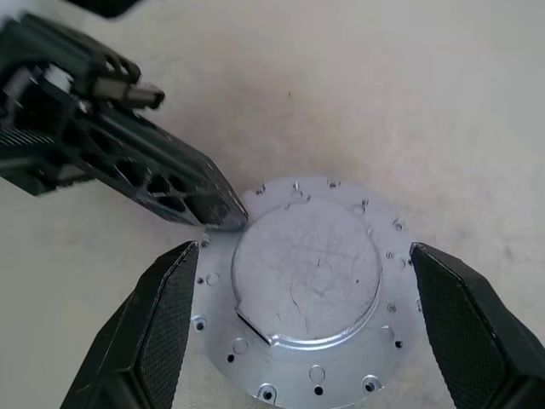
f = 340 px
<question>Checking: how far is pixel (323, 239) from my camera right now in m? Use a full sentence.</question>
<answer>Seen from the camera, pixel (323, 239) lies at a depth of 0.13 m.</answer>
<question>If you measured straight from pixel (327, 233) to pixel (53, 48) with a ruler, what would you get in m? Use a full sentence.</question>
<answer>A straight line from pixel (327, 233) to pixel (53, 48) would be 0.11 m long.</answer>
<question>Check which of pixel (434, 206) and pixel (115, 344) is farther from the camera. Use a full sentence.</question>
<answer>Given pixel (434, 206) and pixel (115, 344), the farther one from the lens is pixel (434, 206).</answer>
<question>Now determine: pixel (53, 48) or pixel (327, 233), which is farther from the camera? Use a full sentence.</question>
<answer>Looking at pixel (53, 48) and pixel (327, 233), the one further back is pixel (327, 233).</answer>
